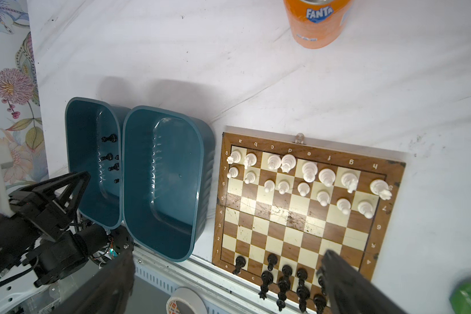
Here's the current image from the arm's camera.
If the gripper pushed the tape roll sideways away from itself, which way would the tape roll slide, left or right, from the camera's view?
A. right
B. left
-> B.
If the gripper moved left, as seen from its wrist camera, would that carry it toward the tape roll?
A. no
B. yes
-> B.
